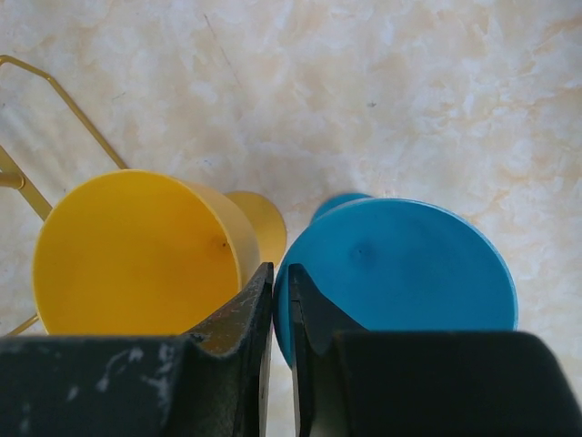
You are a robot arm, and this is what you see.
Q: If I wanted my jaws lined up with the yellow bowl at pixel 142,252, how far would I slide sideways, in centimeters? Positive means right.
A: -7.3
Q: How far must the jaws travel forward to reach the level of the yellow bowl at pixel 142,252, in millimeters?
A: 26
